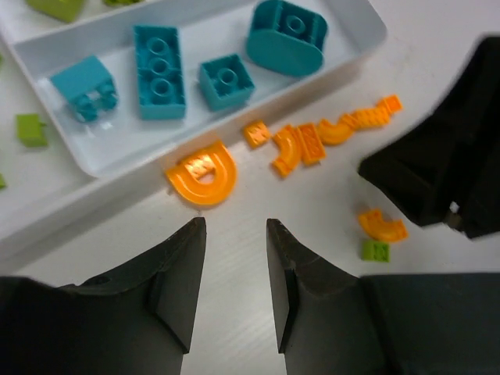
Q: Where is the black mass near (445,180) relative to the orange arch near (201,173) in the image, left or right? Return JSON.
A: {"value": "right"}
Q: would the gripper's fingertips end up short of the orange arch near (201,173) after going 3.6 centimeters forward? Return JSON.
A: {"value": true}
